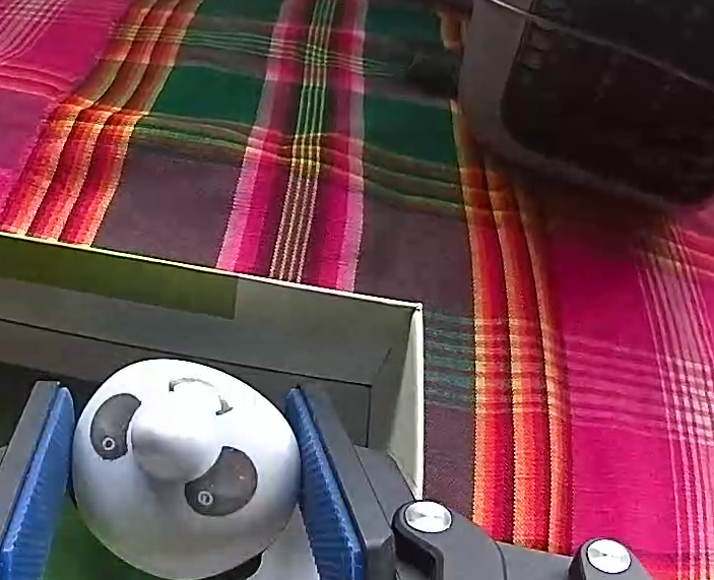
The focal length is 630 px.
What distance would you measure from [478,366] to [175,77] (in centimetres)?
15.1

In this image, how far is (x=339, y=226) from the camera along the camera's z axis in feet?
0.613

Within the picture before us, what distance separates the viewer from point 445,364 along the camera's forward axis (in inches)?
6.66

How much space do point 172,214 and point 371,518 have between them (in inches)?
4.77

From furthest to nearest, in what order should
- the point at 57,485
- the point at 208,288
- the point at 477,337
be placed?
1. the point at 477,337
2. the point at 208,288
3. the point at 57,485

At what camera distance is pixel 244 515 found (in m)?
0.102

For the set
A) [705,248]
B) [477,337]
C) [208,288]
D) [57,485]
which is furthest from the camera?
[705,248]

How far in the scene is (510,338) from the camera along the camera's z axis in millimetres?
178

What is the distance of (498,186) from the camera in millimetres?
219

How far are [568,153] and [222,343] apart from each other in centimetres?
13.8

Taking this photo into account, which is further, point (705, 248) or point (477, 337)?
point (705, 248)

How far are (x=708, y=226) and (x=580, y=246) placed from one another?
0.083 meters

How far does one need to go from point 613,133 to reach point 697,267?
0.069 meters

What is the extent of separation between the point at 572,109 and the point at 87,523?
0.183 metres

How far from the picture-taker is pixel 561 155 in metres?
0.208

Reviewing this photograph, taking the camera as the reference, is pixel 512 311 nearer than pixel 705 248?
Yes

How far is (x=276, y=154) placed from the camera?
0.196 meters

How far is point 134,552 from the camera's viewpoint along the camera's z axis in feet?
0.331

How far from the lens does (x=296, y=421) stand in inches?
4.48

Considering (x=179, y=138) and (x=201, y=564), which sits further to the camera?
(x=179, y=138)

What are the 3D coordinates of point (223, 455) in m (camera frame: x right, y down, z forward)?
(-0.022, 0.028, 0.103)

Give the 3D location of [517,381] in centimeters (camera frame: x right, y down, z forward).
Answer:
(4.6, 2.5, 17.0)

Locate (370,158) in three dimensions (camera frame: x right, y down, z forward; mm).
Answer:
(5, -44, 211)
